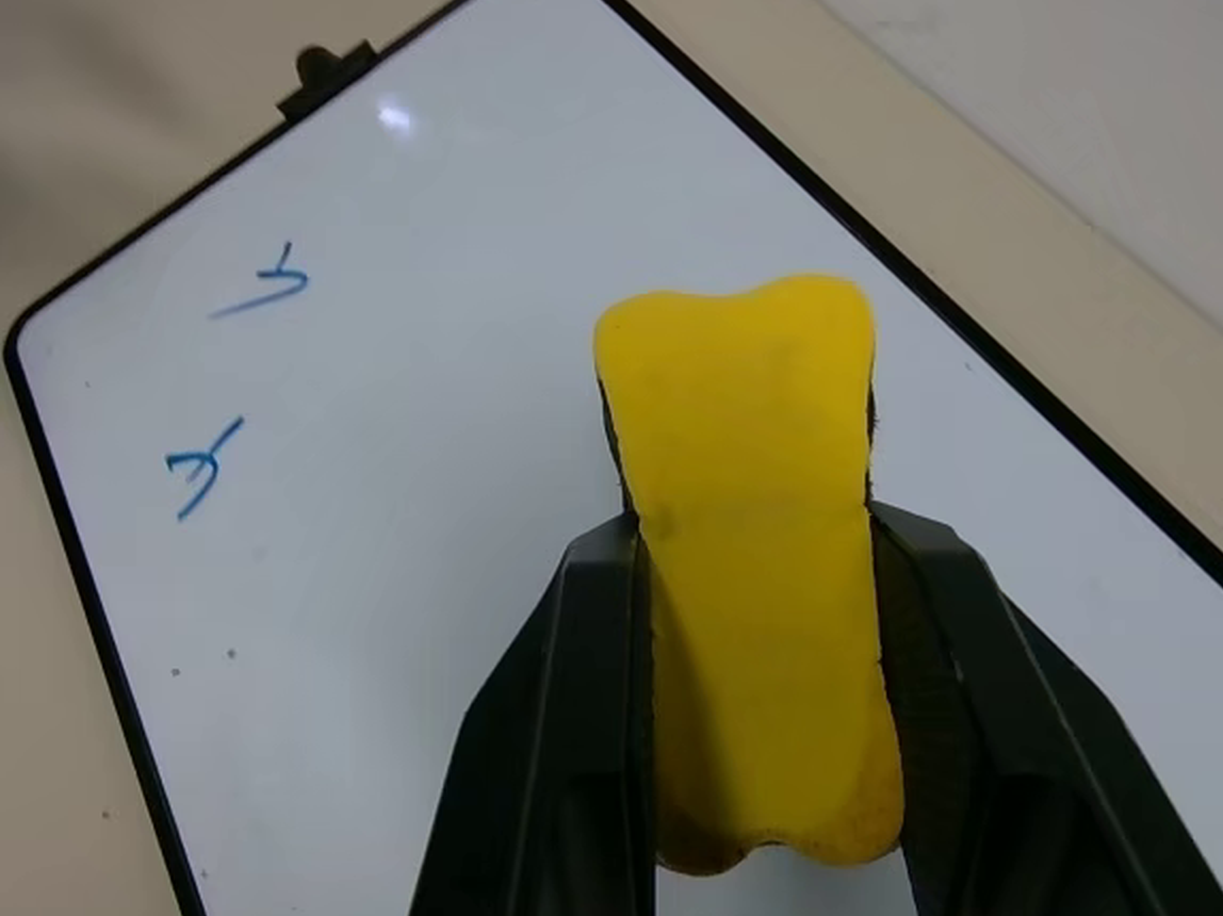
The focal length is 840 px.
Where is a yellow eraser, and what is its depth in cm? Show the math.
Location: (736, 395)
Edge pixels: (731, 297), (765, 841)
Size in pixels = sqrt((765 - 731)**2 + (841 - 297)**2) = 545 px
Real size ~ 6.1 cm
Depth = focal length * real size / size in pixels = 840 * 6.1 / 545 = 9.4 cm
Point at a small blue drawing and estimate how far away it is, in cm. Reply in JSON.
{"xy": [205, 459], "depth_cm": 21.5}
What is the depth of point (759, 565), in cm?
9.1
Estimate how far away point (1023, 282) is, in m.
0.193
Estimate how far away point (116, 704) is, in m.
0.197
